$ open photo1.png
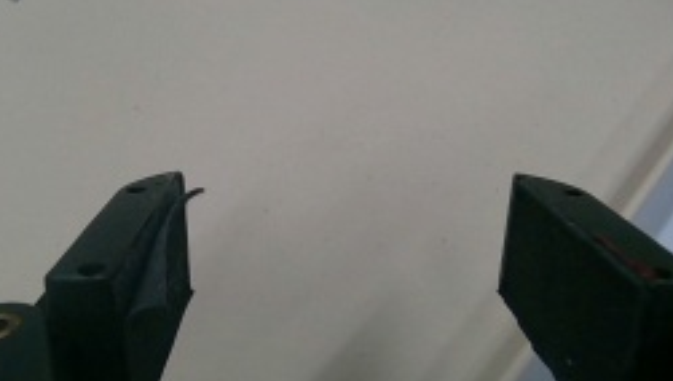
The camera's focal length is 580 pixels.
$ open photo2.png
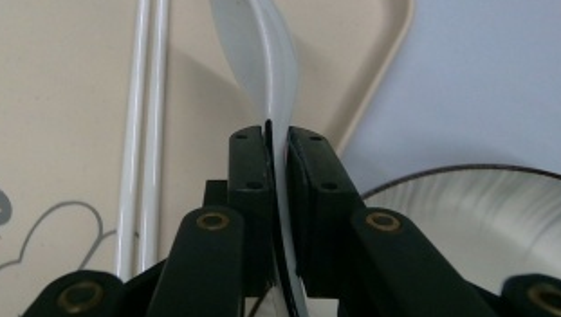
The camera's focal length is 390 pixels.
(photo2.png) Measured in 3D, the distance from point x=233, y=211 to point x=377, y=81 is 4 inches.
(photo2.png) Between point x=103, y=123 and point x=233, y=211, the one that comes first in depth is point x=233, y=211.
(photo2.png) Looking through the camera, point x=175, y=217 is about 6 inches away.
